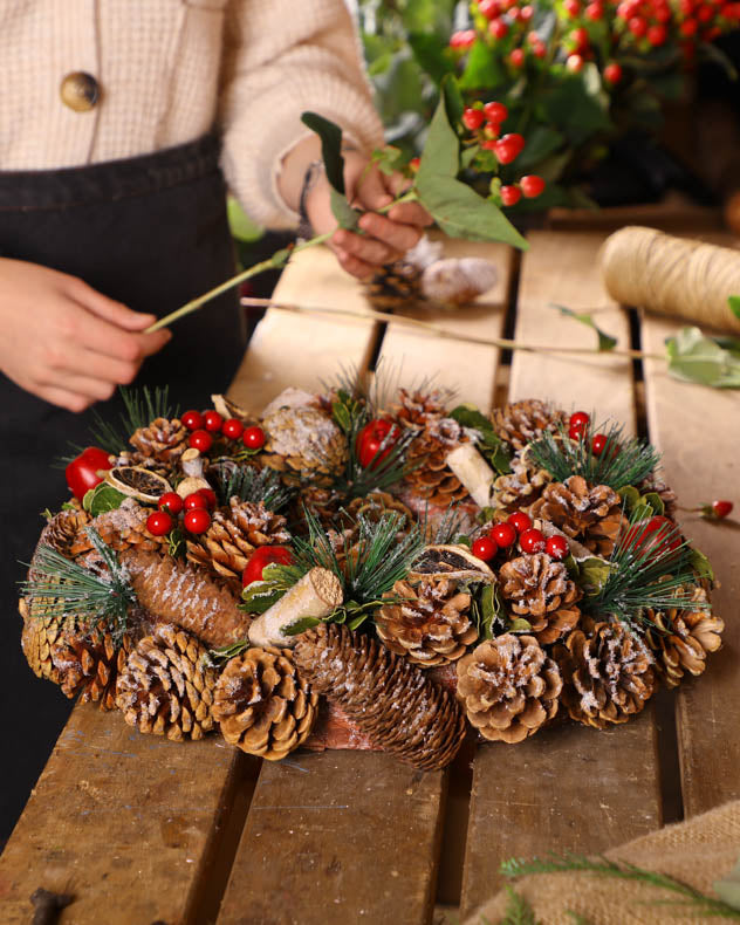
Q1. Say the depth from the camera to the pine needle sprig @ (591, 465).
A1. The camera is 0.769 metres from the pine needle sprig @ (591, 465).

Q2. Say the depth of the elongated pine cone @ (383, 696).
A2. The camera is 0.660 metres from the elongated pine cone @ (383, 696).

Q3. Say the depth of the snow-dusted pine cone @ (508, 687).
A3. The camera is 0.657 metres from the snow-dusted pine cone @ (508, 687).

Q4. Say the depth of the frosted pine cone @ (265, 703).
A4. The camera is 0.668 metres from the frosted pine cone @ (265, 703).

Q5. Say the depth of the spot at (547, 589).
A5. The camera is 0.682 metres from the spot at (547, 589).

